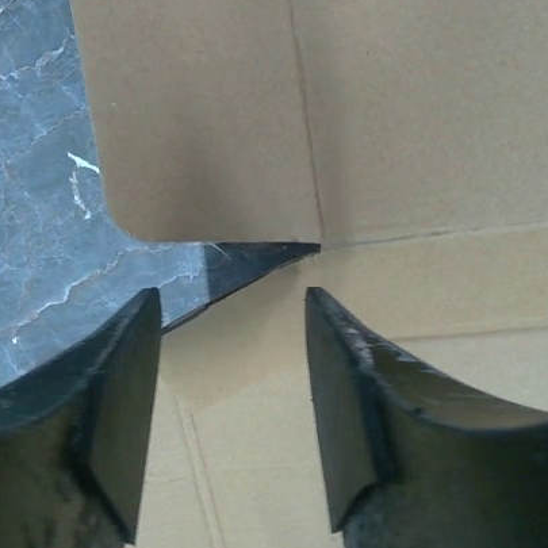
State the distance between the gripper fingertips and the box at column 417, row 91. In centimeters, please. My estimate: 8.7 cm.
